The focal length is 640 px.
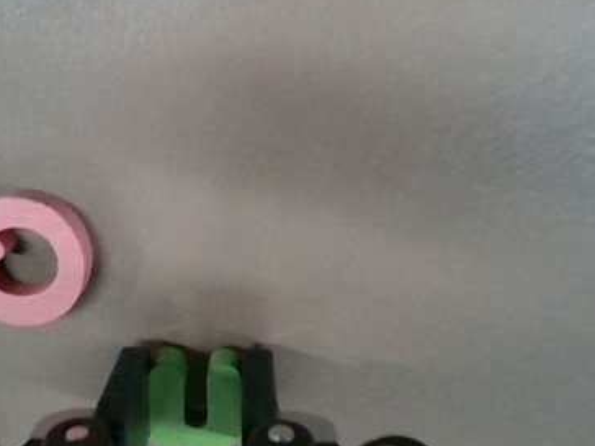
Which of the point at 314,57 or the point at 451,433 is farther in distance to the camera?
the point at 451,433

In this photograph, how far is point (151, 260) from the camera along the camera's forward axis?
0.16 metres

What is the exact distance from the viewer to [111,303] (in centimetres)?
15.9

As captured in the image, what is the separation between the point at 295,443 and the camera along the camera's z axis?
4.70 inches

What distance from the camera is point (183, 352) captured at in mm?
163

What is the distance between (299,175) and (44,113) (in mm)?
63

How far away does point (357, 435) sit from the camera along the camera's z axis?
17.1 cm

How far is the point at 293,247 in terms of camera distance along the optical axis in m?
0.16

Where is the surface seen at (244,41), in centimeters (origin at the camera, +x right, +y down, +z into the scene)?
(-1.2, -4.1, 14.1)

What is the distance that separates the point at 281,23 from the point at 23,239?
3.25 inches

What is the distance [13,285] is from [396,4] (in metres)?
0.11

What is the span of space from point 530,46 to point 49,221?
117mm

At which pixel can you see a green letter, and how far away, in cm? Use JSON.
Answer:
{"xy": [223, 402], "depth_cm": 15.7}

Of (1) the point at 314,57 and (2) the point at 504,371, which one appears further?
(2) the point at 504,371

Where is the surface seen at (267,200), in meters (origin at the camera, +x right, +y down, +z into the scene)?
(-0.007, -0.006, 0.152)

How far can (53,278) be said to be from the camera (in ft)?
0.51

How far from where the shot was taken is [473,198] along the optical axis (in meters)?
0.15
